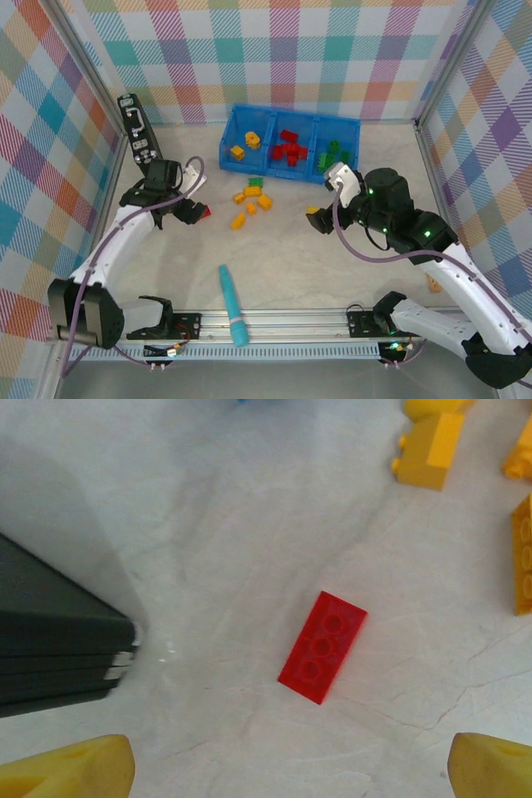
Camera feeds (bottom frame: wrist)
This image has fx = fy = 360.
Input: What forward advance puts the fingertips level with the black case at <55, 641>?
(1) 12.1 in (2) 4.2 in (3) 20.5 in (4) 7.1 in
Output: 2
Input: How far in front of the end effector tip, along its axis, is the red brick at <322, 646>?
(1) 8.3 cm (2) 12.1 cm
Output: 2
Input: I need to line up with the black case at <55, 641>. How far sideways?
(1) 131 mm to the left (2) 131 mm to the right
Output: 1
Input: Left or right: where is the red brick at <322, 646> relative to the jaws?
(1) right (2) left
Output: 1
